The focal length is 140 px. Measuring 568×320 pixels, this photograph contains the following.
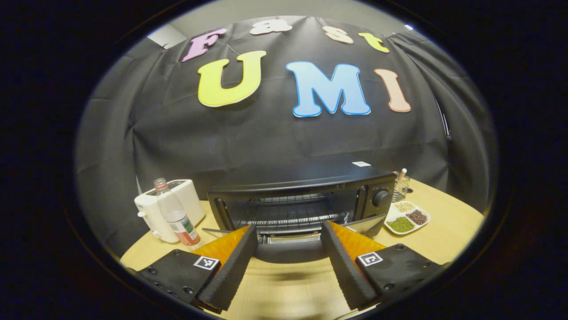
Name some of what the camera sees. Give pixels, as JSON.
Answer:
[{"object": "black electric oven", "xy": [301, 200]}]

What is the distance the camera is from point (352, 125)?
1.768 ft

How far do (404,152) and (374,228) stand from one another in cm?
58.1

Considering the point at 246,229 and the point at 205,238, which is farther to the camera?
the point at 205,238

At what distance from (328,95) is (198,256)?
65.3 cm

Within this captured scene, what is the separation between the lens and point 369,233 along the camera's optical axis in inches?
9.81

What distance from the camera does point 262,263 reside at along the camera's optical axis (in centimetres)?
24.2

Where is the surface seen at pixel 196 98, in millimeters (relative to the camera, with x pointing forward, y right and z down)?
(504, -407, -333)

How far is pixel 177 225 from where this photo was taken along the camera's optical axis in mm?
227

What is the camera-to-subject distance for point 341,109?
0.530 m

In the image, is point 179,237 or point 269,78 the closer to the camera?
point 179,237

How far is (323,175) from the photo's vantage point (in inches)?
10.24

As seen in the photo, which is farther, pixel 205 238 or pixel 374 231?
pixel 205 238

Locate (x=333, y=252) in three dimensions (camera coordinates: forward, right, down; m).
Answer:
(0.088, 0.040, 0.083)

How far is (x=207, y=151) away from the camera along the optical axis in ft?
1.805

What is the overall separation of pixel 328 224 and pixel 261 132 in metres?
0.485

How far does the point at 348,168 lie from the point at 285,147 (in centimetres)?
31.2

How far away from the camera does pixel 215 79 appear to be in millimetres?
499
